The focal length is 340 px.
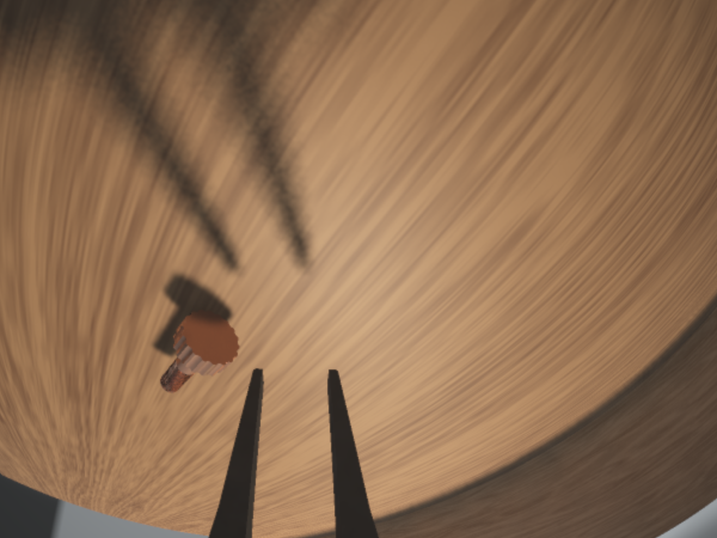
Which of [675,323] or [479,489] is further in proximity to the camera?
[479,489]

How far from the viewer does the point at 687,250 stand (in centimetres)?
20.4

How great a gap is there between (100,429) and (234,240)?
25.5cm

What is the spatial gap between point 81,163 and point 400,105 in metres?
0.12

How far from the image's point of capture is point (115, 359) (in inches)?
6.32

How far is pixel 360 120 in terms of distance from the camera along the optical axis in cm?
10.6

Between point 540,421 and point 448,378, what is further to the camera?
point 540,421

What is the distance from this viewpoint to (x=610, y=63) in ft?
0.34

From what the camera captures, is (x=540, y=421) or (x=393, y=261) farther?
(x=540, y=421)

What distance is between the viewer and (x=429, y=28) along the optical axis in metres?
0.09

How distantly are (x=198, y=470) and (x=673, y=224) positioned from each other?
1.572 ft

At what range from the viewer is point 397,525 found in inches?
25.72

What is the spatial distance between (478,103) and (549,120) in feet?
0.12

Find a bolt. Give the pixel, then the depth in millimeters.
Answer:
(200, 348), 129 millimeters

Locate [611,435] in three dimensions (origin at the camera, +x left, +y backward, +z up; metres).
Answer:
(-0.427, -0.416, -0.266)

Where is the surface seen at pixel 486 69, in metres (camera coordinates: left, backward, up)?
(-0.047, -0.101, 0.068)

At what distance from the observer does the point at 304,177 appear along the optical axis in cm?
11.6

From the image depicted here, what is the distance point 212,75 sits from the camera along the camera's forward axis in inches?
3.41
